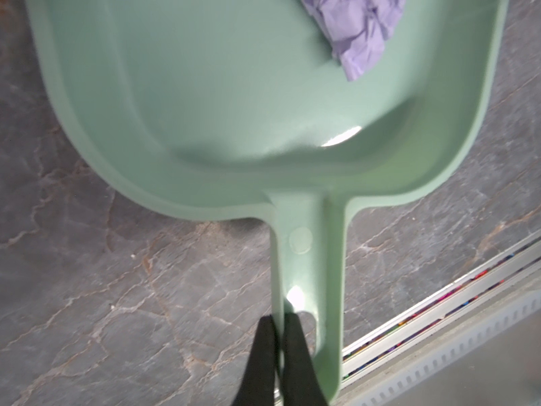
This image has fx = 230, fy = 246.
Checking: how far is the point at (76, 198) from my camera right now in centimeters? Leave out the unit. 9.8
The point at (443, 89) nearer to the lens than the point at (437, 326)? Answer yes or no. yes
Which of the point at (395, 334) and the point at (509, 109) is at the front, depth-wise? point at (509, 109)
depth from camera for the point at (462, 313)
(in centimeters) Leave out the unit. 22.5
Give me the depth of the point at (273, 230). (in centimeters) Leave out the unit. 7.8
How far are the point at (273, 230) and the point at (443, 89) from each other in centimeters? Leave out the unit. 9.3
